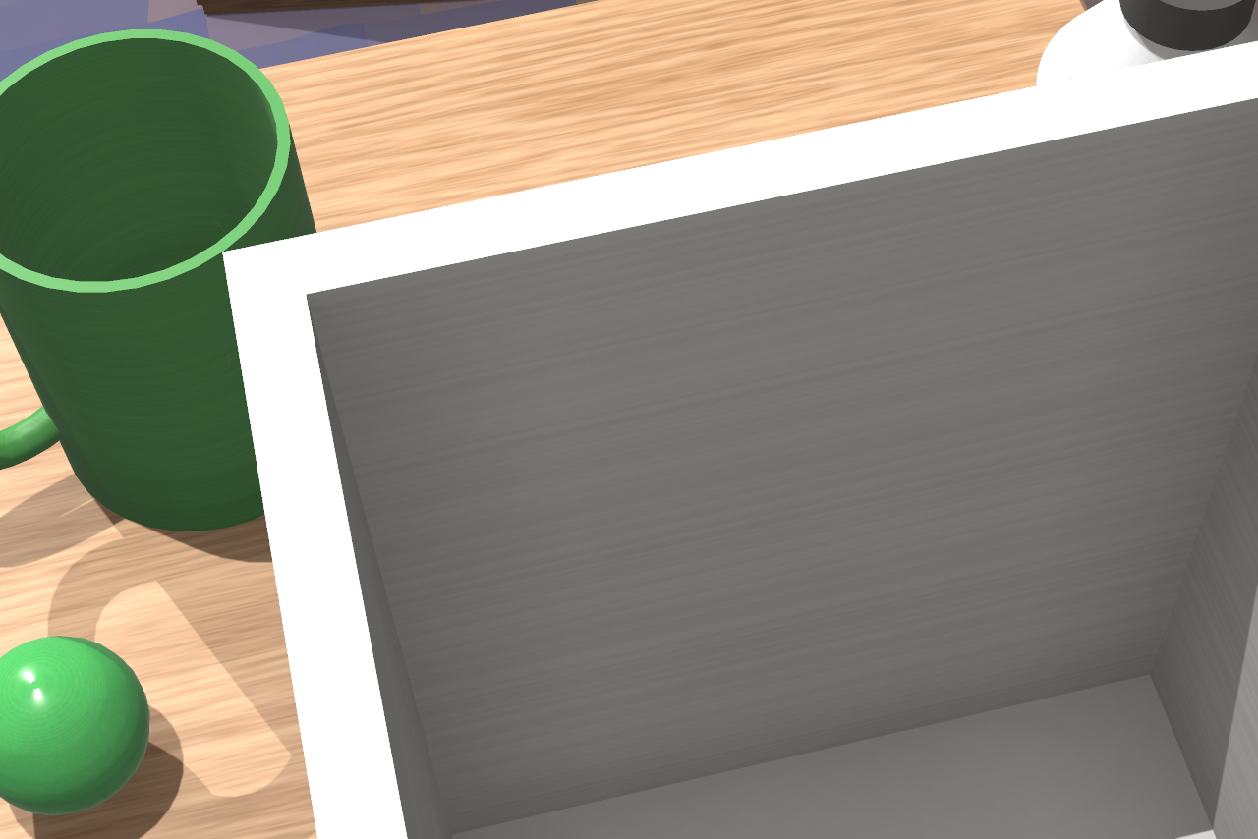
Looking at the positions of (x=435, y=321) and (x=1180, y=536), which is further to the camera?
(x=1180, y=536)

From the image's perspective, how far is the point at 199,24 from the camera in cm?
196.1

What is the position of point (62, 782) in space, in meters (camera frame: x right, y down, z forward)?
(-0.132, 0.084, 0.519)

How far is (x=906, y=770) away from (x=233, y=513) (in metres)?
0.187

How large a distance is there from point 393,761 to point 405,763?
0.040 meters

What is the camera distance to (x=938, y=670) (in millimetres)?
523

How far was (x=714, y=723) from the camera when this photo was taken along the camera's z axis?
519mm

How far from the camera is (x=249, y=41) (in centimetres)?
194.7

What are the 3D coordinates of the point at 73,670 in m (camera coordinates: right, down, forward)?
(-0.130, 0.059, 0.523)

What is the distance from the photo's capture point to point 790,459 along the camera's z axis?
1.413 feet

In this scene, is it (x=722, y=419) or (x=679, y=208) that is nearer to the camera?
(x=679, y=208)

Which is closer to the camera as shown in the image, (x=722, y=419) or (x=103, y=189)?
(x=722, y=419)

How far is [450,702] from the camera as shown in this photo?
0.481 m

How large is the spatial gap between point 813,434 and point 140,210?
0.246m

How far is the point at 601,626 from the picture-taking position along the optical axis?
1.537 ft

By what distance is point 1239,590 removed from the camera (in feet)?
1.563

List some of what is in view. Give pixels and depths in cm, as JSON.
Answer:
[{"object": "ball", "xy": [68, 725], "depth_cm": 51.7}]

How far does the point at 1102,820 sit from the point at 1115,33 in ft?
0.608
